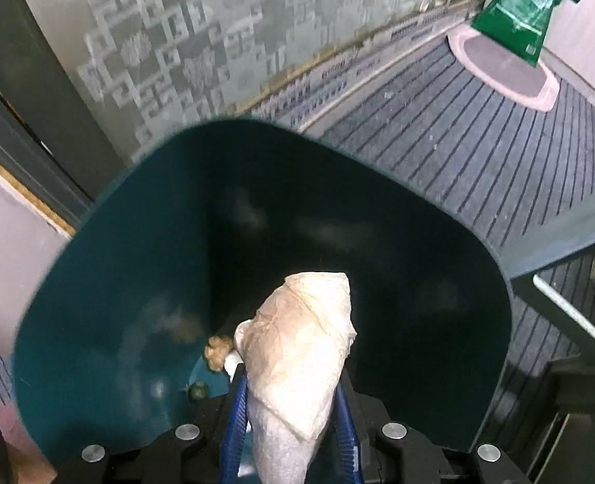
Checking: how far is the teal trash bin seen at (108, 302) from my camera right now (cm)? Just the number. 18.6
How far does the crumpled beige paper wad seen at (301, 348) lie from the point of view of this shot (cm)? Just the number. 10.0
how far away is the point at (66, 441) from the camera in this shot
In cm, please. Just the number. 11.7
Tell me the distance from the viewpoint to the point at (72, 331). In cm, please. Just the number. 15.6
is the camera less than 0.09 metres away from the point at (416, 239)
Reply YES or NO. NO
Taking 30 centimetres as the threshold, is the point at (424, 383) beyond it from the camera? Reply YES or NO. NO
